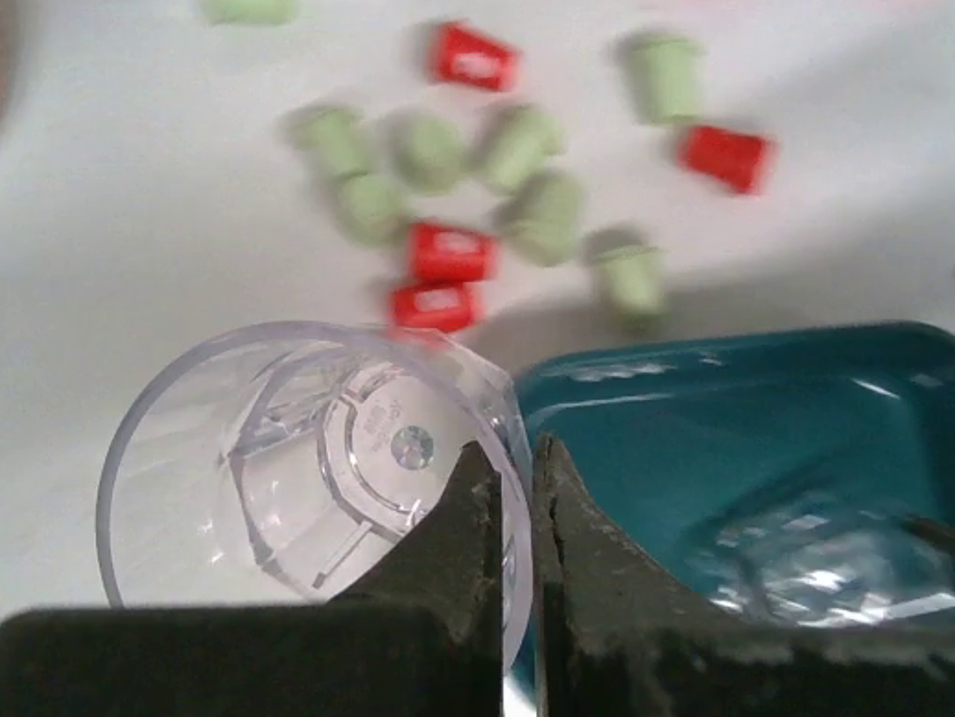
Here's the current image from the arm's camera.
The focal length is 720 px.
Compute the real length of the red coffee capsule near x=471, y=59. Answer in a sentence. I make the red coffee capsule near x=471, y=59 about 4.7 cm.
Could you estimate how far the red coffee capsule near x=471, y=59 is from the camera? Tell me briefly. Around 39.5 cm.
